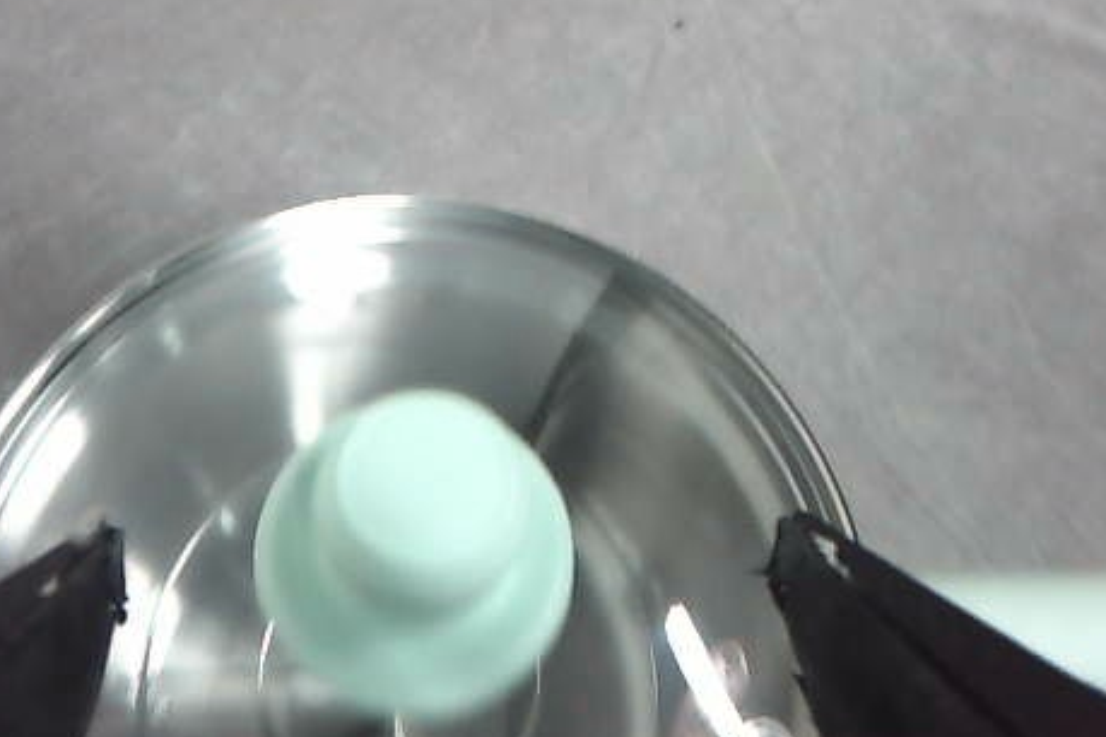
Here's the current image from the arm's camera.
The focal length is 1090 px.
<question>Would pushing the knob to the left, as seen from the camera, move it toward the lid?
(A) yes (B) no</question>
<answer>A</answer>
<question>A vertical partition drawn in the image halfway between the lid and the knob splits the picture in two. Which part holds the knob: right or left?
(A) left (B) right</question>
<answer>B</answer>
